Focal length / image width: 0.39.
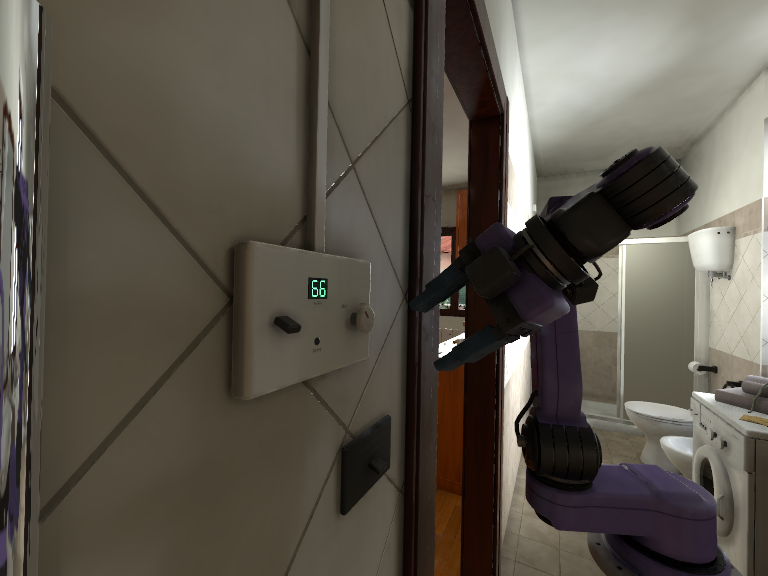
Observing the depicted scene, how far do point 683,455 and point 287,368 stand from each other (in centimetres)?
264.6

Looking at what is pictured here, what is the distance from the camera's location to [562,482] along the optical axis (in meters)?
0.40

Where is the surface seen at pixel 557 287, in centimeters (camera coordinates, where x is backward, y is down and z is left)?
(-27.3, 0.0, -14.7)

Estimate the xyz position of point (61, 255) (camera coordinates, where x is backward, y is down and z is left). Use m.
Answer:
(-0.162, -0.016, 0.162)

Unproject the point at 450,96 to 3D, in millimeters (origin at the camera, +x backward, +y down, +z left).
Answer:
(-2538, -1507, -523)

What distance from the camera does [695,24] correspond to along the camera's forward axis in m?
1.82

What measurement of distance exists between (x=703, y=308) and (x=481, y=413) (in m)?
2.88

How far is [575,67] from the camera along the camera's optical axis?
2184 millimetres

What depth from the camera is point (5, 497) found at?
8.0 cm

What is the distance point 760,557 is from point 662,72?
273.4cm

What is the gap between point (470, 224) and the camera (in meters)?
1.45

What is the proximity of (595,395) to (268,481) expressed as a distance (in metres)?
4.67

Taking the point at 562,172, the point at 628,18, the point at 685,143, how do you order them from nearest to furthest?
1. the point at 628,18
2. the point at 685,143
3. the point at 562,172

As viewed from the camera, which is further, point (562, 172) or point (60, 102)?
point (562, 172)

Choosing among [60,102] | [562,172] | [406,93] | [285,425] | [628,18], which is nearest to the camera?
[60,102]

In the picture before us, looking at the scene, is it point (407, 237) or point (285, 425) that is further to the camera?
point (407, 237)

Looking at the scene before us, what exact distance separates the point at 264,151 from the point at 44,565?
0.28 metres

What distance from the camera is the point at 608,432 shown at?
10.187 feet

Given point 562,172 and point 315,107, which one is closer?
point 315,107

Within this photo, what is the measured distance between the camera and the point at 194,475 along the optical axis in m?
0.22

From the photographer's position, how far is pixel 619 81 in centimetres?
231.8

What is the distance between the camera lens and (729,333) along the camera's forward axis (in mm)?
2545

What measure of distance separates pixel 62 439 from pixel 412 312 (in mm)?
426
